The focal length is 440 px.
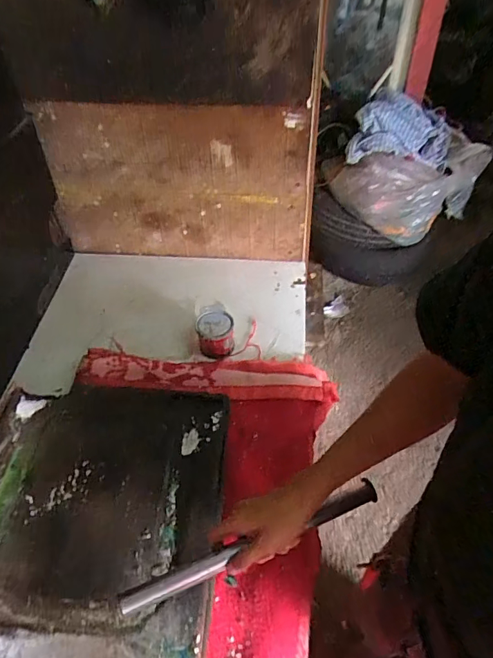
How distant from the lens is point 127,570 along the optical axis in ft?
1.873

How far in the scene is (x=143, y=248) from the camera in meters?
1.049

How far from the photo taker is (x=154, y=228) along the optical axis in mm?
1002

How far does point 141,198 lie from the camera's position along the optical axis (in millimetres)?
939

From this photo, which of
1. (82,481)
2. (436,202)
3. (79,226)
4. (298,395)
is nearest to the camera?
(82,481)

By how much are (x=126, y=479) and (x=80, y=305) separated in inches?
16.48

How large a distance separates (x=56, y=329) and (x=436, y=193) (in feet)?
4.310

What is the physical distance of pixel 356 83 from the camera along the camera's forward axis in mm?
1780

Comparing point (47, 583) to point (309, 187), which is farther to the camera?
point (309, 187)

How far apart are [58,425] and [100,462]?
0.307 ft

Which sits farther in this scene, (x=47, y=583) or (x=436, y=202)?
(x=436, y=202)

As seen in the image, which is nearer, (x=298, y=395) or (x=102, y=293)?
(x=298, y=395)

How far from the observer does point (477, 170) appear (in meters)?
1.602

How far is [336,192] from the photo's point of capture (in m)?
1.547

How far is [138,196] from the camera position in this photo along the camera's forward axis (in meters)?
0.933

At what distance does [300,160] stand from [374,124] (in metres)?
0.782

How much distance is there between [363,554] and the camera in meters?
1.237

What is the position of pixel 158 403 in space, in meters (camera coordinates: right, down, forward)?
(-0.138, 0.117, 0.699)

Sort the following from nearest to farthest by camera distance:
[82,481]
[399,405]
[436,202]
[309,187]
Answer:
[399,405]
[82,481]
[309,187]
[436,202]

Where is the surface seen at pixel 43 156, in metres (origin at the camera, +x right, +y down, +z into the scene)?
(-0.390, -0.332, 0.856)

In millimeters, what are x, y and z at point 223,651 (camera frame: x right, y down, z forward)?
(-30, 408, 562)

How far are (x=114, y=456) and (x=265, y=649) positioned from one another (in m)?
0.324

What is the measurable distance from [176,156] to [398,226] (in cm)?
99.0
